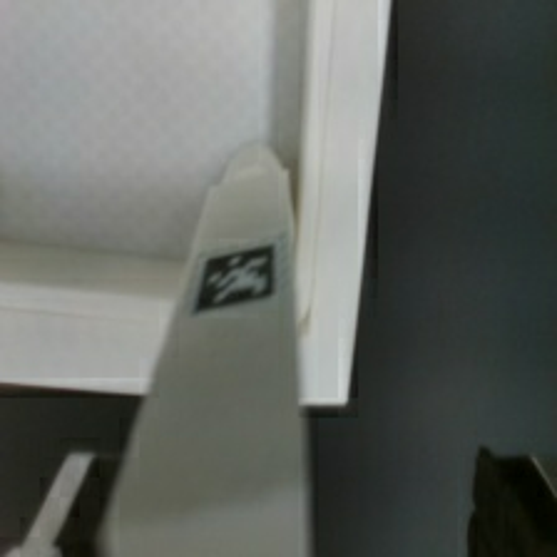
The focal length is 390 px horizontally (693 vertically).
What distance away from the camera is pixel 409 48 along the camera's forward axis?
7.03 inches

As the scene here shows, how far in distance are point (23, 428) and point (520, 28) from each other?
0.27 metres

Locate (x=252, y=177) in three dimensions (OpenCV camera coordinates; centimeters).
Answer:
(-1.1, -1.9, 13.7)

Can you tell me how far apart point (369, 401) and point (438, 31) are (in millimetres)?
112

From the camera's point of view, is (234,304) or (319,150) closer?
(234,304)

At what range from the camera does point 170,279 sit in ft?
0.58

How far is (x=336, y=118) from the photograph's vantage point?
15.8 centimetres

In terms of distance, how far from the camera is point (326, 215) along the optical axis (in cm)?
16.7

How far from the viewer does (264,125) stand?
0.590 ft

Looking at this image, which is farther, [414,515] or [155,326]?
[414,515]

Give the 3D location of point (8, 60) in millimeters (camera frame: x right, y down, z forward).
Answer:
(-117, -51, 168)

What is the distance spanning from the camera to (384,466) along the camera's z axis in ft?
0.75

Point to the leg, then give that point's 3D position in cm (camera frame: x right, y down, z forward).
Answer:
[225, 399], at (-1.1, 1.4, 7.6)

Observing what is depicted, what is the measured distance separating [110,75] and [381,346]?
151 mm

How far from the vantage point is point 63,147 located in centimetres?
17.7

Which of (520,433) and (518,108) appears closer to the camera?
(518,108)

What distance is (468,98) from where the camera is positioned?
18.5 centimetres

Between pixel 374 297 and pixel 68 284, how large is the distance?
0.14 metres
